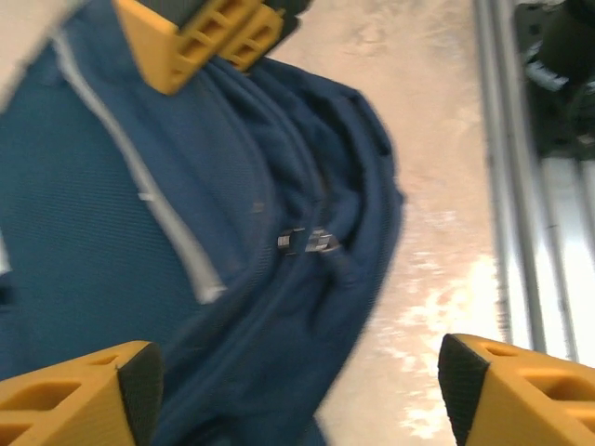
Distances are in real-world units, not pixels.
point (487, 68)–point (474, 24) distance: 7 cm
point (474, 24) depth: 40 cm
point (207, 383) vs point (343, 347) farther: point (343, 347)
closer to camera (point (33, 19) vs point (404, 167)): point (404, 167)
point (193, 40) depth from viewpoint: 14 cm
